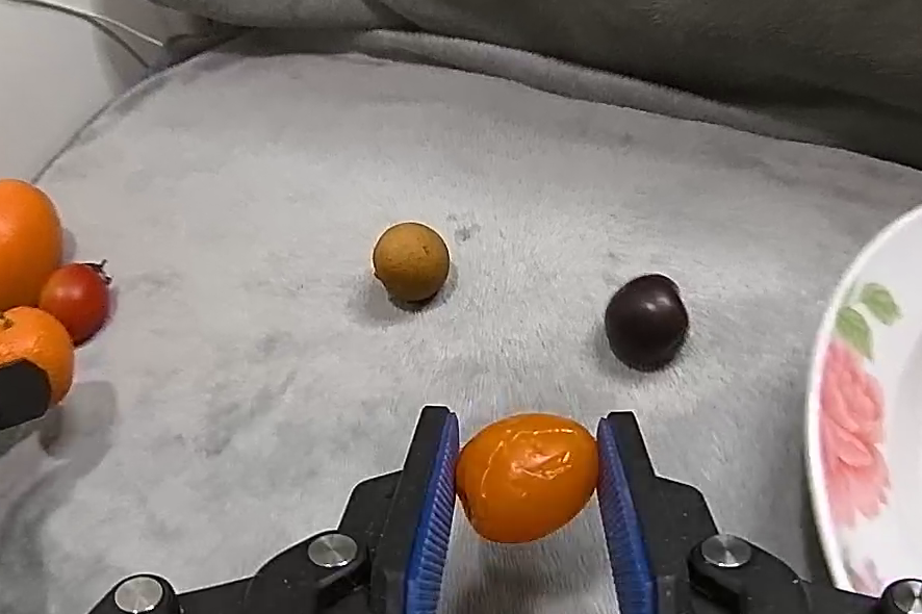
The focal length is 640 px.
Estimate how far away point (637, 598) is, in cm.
7.5
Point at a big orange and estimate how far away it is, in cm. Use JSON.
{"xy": [3, 236], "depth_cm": 21.5}
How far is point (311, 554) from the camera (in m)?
0.08
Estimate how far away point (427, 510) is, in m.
0.09
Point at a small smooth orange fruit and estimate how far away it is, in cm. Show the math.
Pixel: (529, 466)
Edges: (463, 501), (595, 449)
Apparent size = sqrt((595 - 463)^2 + (501 - 449)^2) = 142 px
True size: about 2.6 cm
Depth = focal length * true size / apparent size = 640 * 2.6 / 142 = 11.7 cm
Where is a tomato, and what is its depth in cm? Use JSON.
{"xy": [78, 292], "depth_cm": 21.3}
